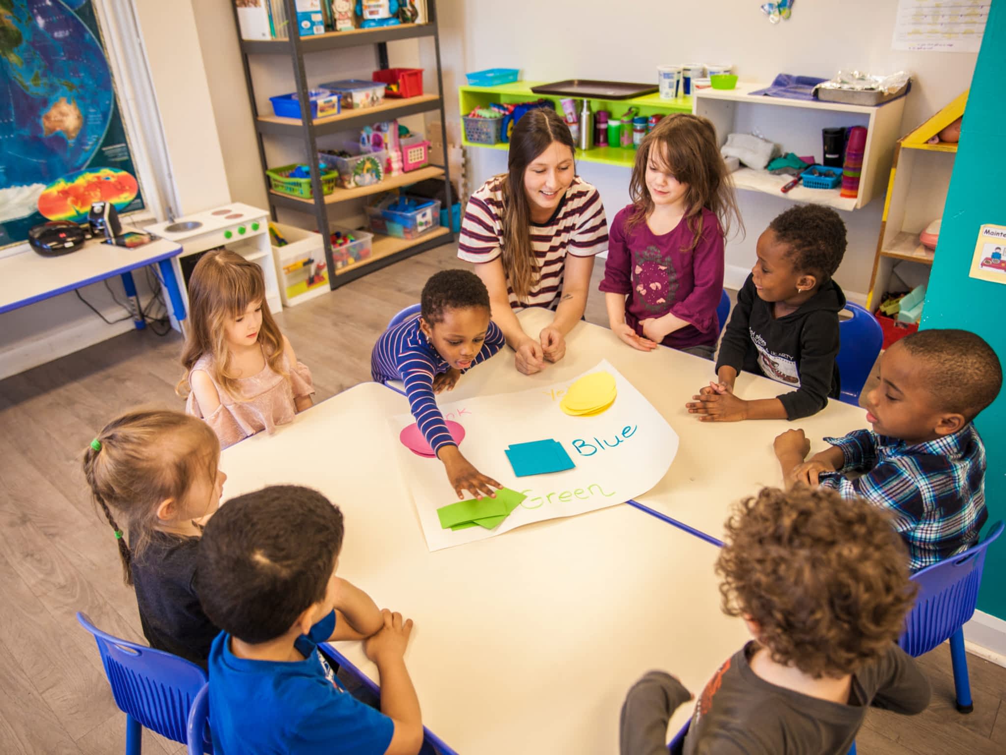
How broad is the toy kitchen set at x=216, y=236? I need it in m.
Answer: 0.5 m
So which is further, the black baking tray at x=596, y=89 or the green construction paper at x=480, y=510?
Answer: the black baking tray
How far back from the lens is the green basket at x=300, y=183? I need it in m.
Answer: 4.2 m
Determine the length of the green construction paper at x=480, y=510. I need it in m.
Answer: 0.2 m
